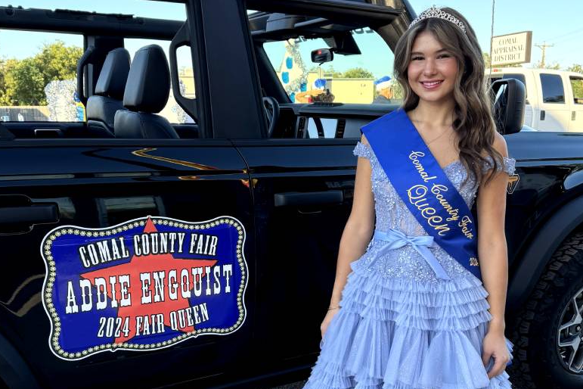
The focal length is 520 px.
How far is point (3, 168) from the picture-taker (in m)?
1.42

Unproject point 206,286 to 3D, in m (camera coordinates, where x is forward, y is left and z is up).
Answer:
(1.65, 0.27, -0.29)

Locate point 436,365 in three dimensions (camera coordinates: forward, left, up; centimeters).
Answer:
(135, -38, -44)

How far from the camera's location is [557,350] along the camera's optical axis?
2336 millimetres

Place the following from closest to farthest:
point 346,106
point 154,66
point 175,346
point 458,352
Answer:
point 458,352, point 175,346, point 154,66, point 346,106

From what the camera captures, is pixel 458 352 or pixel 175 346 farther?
pixel 175 346

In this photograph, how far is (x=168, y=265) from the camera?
1590 mm

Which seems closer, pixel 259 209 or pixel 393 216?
pixel 393 216

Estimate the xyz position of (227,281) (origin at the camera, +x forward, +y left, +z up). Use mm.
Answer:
(1685, 202, -276)

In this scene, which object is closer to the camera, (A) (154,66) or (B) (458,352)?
(B) (458,352)

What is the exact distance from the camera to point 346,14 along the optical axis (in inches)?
82.1

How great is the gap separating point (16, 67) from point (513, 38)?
14745 mm

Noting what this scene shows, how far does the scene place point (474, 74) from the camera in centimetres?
139

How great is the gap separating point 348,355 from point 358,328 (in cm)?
8

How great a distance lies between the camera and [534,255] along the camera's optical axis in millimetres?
2206

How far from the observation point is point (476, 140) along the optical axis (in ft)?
4.51

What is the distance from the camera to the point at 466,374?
1.32 m

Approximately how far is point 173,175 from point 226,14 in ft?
2.05

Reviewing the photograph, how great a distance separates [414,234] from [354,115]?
1.09m

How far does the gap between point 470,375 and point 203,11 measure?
55.6 inches

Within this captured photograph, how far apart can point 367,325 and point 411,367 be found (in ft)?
0.51

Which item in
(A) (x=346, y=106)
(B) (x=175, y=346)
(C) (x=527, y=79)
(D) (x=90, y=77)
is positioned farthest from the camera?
(C) (x=527, y=79)

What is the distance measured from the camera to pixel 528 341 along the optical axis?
2250 mm
